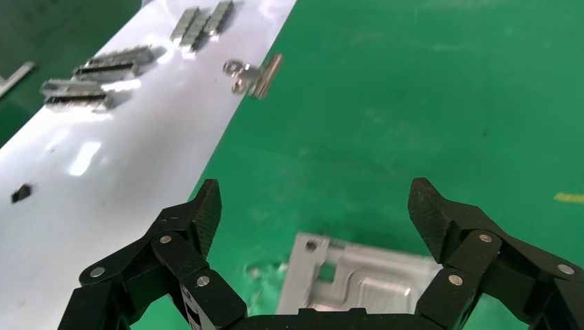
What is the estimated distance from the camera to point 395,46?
0.36m

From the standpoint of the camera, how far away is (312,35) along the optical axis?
15.72 inches

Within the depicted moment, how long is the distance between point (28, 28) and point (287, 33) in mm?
2570

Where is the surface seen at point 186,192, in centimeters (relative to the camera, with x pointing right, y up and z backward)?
(-14.5, -3.8, -41.6)

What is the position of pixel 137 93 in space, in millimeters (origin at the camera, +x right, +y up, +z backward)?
(-276, 127, -538)

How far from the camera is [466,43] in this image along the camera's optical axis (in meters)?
0.35

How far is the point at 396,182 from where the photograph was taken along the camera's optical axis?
262 millimetres

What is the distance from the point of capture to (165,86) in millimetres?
537

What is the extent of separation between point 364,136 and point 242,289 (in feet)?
0.58

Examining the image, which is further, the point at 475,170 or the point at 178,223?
the point at 475,170

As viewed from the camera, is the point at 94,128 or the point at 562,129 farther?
the point at 94,128

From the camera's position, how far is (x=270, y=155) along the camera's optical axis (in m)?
0.30

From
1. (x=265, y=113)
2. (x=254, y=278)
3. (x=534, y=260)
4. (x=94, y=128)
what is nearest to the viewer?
(x=534, y=260)

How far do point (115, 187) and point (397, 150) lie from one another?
0.40 m

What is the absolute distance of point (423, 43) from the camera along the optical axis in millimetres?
359

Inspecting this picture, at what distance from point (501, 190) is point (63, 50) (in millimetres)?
2682

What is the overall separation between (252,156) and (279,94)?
8.8 centimetres

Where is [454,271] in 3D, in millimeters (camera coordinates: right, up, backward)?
(47, -31, -86)

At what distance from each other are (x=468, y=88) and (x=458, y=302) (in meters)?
0.29

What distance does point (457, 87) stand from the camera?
1.029 feet

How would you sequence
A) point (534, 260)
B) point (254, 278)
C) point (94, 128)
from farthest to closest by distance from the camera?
1. point (94, 128)
2. point (254, 278)
3. point (534, 260)

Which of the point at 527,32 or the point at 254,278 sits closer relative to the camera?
the point at 254,278

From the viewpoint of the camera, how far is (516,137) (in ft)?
0.88
